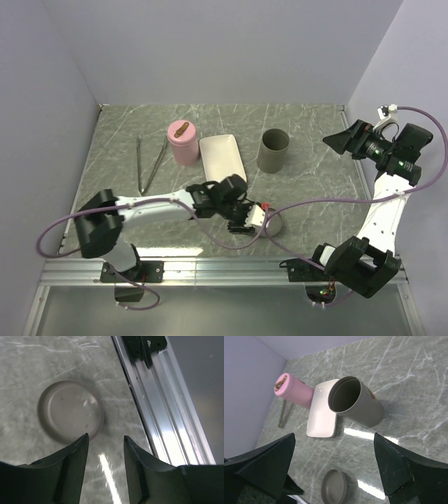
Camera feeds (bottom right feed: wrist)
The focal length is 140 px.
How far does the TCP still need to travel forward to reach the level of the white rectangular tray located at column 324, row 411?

Something like 0.319 metres.

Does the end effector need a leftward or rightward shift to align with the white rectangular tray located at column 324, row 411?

My answer: left.

